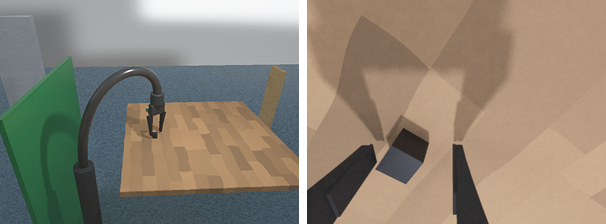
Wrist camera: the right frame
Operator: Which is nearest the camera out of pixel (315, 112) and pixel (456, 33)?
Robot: pixel (456, 33)
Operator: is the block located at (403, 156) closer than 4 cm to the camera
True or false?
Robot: false
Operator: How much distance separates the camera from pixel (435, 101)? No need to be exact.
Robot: 12 cm
